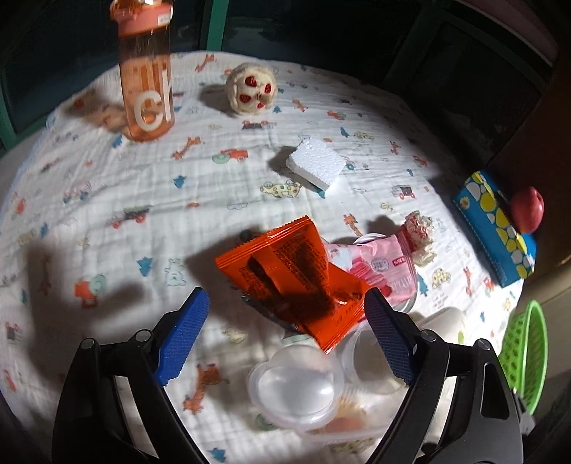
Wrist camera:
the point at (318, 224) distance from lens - 0.24 m.
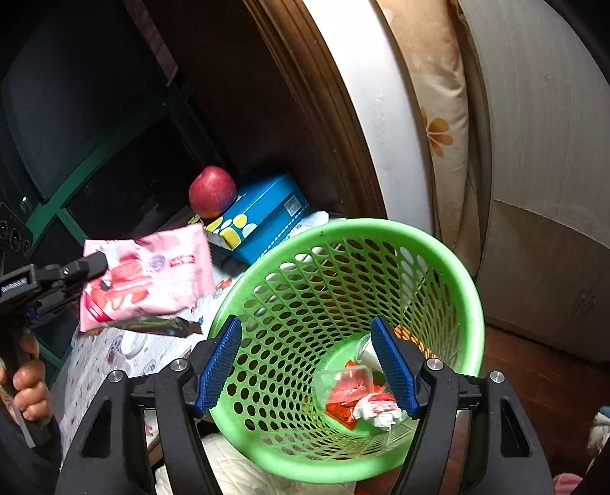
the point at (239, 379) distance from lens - 0.23 m.
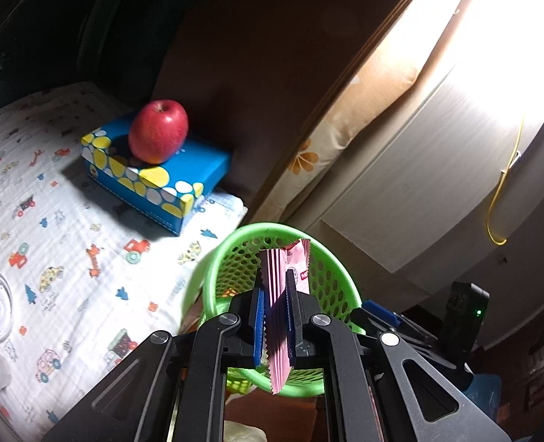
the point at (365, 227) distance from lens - 0.65 m.
